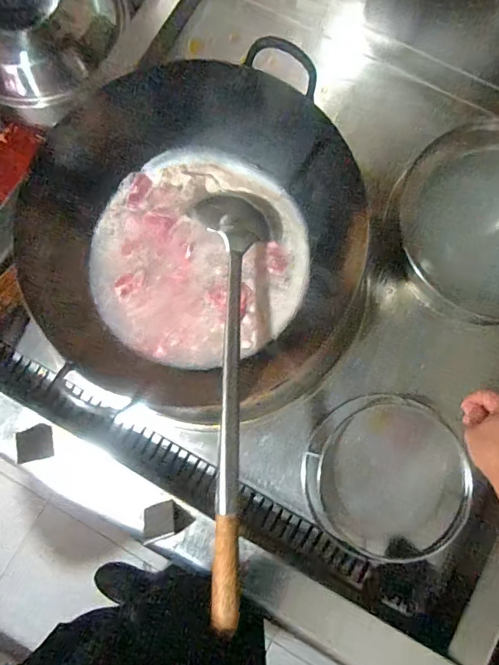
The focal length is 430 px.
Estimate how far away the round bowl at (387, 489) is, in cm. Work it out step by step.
Edges: (301, 478), (473, 478)
Actual span ~ 25.9 cm
Apparent span = 473 - 301 = 172 px
Depth = focal length * actual span / apparent span = 430 * 25.9 / 172 = 64.8 cm
